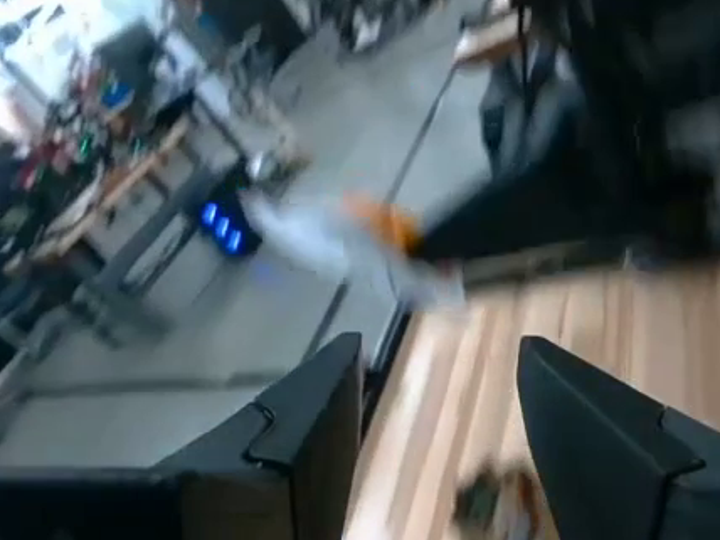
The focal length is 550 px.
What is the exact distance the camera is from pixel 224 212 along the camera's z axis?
12.654 feet

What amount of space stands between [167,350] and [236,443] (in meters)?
3.699

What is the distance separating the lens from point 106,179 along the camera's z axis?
382.9 centimetres

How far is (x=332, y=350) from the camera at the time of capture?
96mm

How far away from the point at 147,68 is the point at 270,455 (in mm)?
4907

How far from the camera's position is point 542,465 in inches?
3.58

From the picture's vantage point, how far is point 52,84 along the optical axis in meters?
4.431

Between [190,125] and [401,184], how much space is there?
6.725 feet

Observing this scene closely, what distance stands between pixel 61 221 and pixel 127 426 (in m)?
1.560

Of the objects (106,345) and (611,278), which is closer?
(611,278)

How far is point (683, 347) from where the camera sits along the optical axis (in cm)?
50.5

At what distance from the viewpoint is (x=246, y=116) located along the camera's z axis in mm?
5073

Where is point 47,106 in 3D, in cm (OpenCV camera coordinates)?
(-236.2, -124.2, 429.6)

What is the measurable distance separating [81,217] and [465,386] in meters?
3.479

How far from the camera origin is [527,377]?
98 mm

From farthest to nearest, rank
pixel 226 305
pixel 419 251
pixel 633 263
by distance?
pixel 226 305, pixel 633 263, pixel 419 251

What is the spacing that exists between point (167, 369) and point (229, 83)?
2.855 meters

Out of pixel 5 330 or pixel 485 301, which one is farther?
pixel 5 330

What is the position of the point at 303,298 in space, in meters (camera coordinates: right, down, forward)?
(-0.300, 0.156, 3.012)

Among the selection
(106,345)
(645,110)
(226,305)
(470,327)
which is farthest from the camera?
(106,345)

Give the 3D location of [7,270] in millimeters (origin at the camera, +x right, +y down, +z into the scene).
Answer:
(-2494, 0, 4040)

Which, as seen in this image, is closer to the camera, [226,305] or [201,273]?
[226,305]

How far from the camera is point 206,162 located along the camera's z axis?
4.144 m
